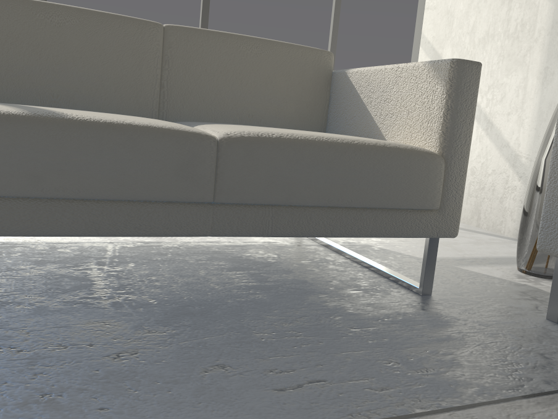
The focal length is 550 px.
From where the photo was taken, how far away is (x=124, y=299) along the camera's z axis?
116 centimetres

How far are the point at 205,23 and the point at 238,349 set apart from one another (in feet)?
9.81

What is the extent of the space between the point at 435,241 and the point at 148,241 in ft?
2.81

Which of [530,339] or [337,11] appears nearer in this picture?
[530,339]

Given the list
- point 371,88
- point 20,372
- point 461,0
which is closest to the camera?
point 20,372

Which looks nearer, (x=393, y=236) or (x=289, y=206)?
(x=289, y=206)

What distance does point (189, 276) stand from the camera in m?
1.36

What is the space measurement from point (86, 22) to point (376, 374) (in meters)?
1.19

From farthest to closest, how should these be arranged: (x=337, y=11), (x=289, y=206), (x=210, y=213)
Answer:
(x=337, y=11), (x=289, y=206), (x=210, y=213)

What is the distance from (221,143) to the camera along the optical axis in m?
1.09

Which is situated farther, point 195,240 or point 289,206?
point 195,240

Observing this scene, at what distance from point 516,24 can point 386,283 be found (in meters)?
1.59

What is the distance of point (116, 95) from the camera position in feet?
5.11

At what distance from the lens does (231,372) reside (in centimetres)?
87

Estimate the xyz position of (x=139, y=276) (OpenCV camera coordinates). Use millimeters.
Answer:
(-334, 161, 1325)

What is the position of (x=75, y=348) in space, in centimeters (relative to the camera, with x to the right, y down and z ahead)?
(-33, 23, 90)

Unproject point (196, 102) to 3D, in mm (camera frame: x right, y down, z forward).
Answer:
(-248, -321, 1650)

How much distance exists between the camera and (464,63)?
1296 millimetres

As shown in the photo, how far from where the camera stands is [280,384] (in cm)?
85

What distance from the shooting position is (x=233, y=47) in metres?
1.66

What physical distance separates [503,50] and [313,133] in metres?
1.66

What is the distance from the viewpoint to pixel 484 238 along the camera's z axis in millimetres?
2321

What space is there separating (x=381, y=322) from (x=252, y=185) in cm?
40
